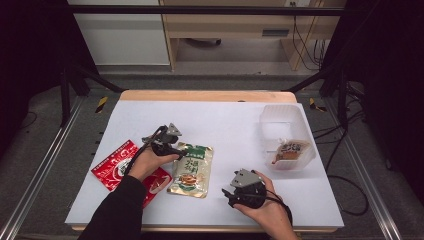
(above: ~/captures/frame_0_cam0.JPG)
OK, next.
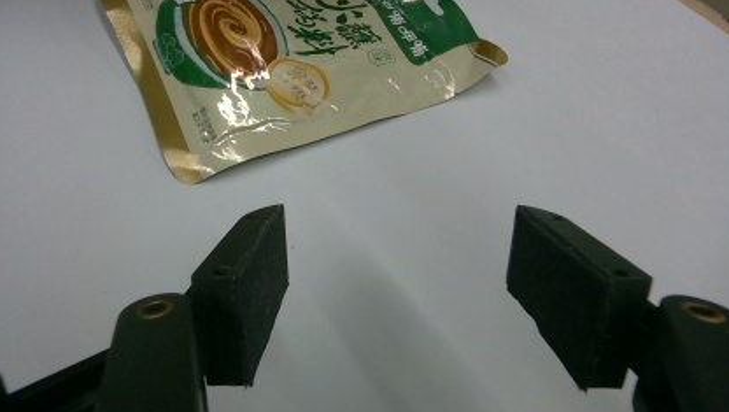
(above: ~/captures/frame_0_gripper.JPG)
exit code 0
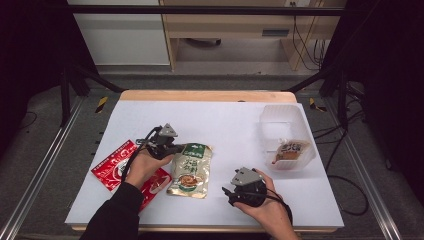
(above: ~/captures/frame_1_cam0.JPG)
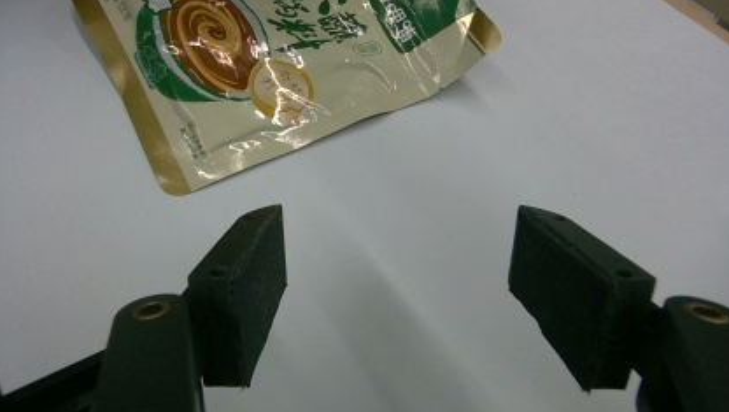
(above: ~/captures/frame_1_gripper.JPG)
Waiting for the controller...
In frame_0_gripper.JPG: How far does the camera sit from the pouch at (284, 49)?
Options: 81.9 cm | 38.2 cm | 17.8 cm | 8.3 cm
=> 17.8 cm
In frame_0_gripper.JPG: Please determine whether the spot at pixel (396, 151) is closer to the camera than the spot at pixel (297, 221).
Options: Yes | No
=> No
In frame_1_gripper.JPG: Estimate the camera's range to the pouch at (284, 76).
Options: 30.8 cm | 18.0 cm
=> 18.0 cm
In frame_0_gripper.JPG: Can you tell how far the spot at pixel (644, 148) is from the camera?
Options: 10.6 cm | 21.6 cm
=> 21.6 cm
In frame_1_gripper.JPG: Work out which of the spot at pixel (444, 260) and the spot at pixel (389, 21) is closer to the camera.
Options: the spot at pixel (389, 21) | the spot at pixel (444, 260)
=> the spot at pixel (444, 260)
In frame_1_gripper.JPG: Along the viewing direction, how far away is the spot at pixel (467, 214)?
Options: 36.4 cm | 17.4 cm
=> 17.4 cm
